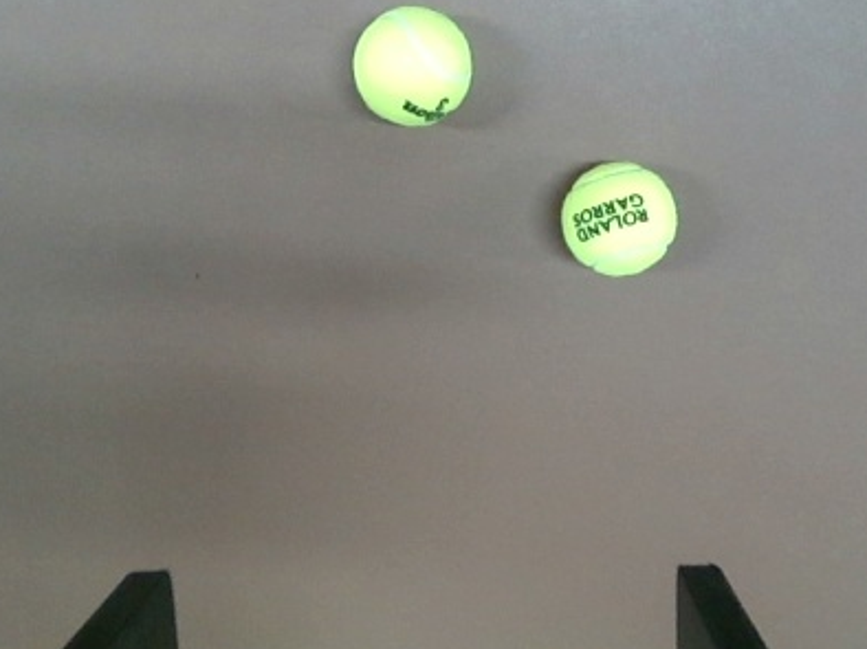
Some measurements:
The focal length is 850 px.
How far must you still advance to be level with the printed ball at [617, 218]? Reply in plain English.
In the pointing direction, the distance still to close between the jaws and the printed ball at [617, 218] is 32.9 centimeters.
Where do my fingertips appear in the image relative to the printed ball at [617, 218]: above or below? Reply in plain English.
In the image, the fingertips are below the printed ball at [617, 218].
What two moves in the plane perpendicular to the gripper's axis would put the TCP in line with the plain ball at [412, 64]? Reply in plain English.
To center the plain ball at [412, 64] on the tool axis, the gripper moves 2.5 centimeters to the left and 13.7 centimeters up.
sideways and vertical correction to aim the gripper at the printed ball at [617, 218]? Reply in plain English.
Relative to where the gripper currently aims, the printed ball at [617, 218] lies 9.0 centimeters to the right and 5.2 centimeters up.
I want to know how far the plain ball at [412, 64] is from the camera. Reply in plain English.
Seen from the camera, the plain ball at [412, 64] lies at a depth of 46.5 centimeters.
